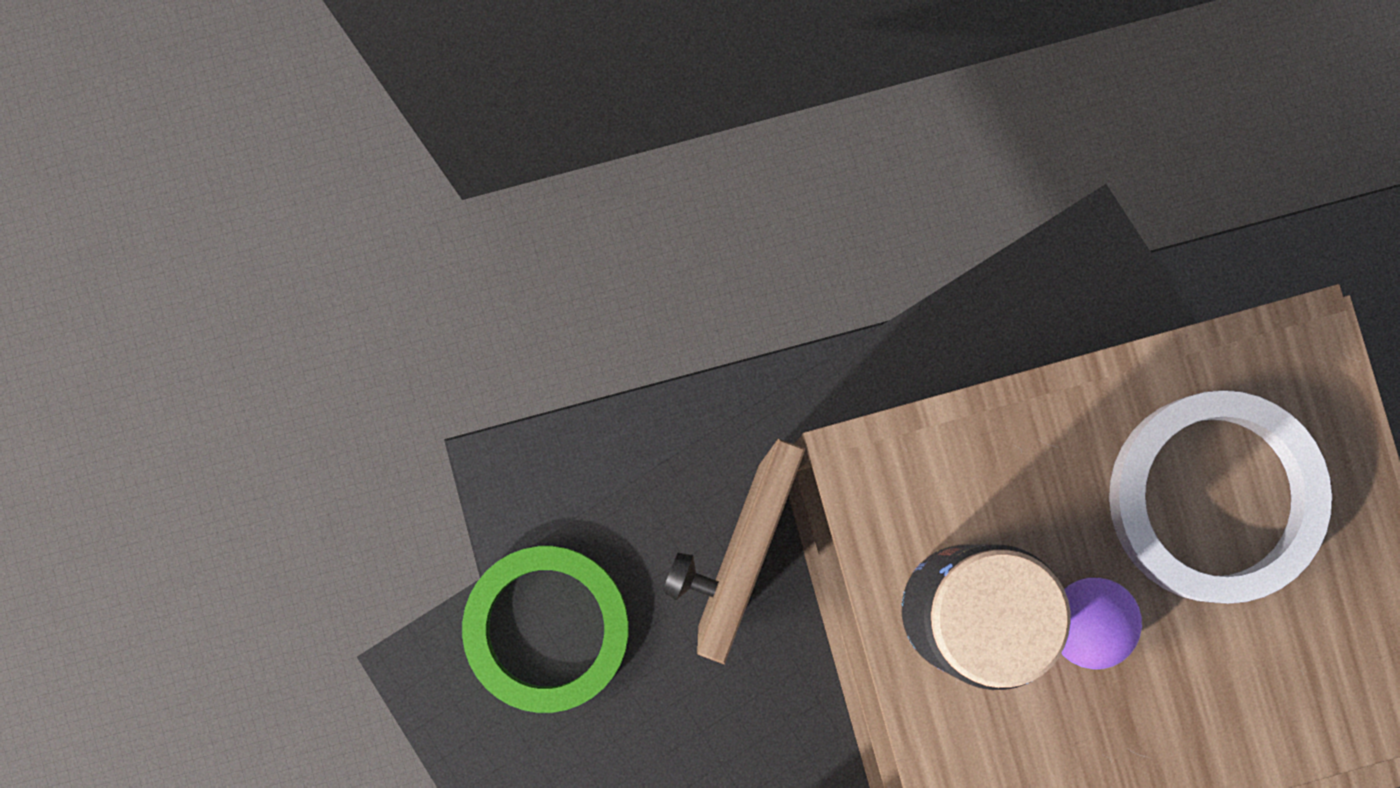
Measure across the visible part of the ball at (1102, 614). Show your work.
Physical span ~ 4.1 cm
Endpoints: (1101, 668), (1103, 579)
Apparent span = sqrt((1103 - 1101)**2 + (668 - 579)**2) = 89 px
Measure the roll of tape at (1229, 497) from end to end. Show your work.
Physical span ~ 10.4 cm
Endpoints: (1110, 497), (1330, 497)
Apparent span = 1330 - 1110 = 220 px
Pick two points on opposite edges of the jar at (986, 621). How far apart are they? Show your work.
Physical span ~ 6.0 cm
Endpoints: (986, 544), (986, 688)
Apparent span = 688 - 544 = 144 px
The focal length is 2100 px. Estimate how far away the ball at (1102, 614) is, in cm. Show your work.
Depth = focal length * physical span / apparent span = 2100 * 4.1 / 89 = 96.7 cm
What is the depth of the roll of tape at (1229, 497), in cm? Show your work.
Depth = focal length * physical span / apparent span = 2100 * 10.4 / 220 = 99.3 cm
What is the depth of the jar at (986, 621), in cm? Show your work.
Depth = focal length * physical span / apparent span = 2100 * 6.0 / 144 = 87.5 cm
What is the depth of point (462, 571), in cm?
226.0
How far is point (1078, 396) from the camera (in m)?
1.021
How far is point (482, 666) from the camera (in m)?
1.338
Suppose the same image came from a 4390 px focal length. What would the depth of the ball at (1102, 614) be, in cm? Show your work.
Depth = focal length * physical span / apparent span = 4390 * 4.1 / 89 = 202.2 cm
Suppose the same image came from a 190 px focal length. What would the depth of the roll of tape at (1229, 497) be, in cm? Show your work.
Depth = focal length * physical span / apparent span = 190 * 10.4 / 220 = 9.0 cm
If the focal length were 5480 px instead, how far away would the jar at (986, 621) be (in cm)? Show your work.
Depth = focal length * physical span / apparent span = 5480 * 6.0 / 144 = 228.3 cm
